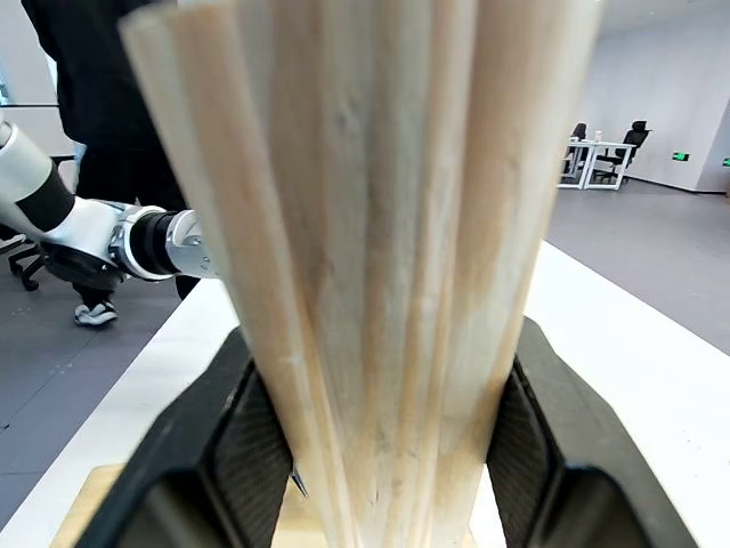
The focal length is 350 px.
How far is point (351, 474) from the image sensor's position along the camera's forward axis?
0.07m

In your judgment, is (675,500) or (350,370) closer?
(350,370)

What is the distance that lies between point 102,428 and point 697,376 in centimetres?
58.6

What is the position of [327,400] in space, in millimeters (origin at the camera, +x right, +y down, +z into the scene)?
(-10, 21, 64)

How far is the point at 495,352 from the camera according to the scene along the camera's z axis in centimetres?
6.0

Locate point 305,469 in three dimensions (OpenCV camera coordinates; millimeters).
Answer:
(-16, 39, 75)

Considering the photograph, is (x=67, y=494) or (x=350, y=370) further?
(x=67, y=494)

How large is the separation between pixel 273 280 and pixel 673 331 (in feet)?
1.82

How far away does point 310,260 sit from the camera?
0.05 metres

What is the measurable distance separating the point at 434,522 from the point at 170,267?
0.32m

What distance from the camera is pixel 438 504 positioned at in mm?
80

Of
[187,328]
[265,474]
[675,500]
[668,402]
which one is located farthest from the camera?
[187,328]

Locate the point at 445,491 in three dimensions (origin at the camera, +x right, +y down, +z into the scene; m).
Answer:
(0.014, 0.045, 0.077)

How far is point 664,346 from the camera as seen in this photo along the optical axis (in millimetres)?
416

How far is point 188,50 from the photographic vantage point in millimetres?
43

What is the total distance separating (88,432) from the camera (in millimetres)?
298

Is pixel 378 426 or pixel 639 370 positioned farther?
pixel 639 370

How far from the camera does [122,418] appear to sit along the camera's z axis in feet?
1.02

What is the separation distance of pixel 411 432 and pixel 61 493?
32.7 cm

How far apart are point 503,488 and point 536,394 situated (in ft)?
0.07

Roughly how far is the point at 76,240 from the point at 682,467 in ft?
1.79

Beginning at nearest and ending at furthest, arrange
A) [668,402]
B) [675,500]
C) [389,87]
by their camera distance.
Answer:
[389,87] → [675,500] → [668,402]

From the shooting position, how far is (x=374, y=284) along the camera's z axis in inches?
2.16
